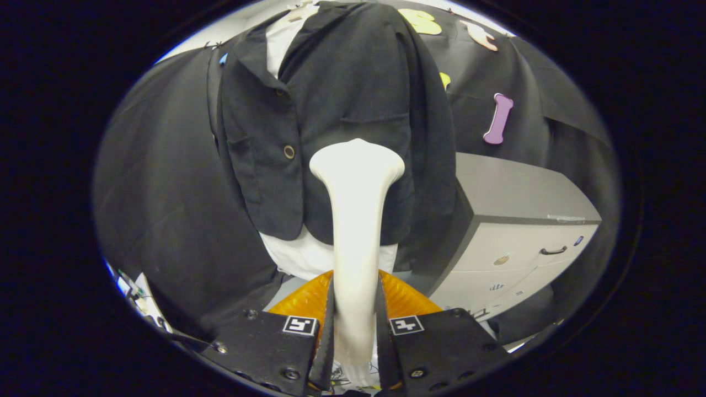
Measured point to point, the black button-front jacket seen at [336, 99] and the cream-white plastic garment steamer seen at [355, 220] are 0.205 m apart.
Weighing the black button-front jacket seen at [336, 99] against the cream-white plastic garment steamer seen at [355, 220] for camera distance, the nearer is the cream-white plastic garment steamer.
The estimated distance from the surface at [504, 166] to the surface at [460, 121] is 0.374 m.
The range from the camera to the surface at [504, 166] is 0.337 m.
From where the picture was taken, the surface at [460, 121] is about 0.581 m away.
The surface at [474, 105] is at a depth of 0.518 m.
The surface at [417, 302] is at a depth of 0.084 m.
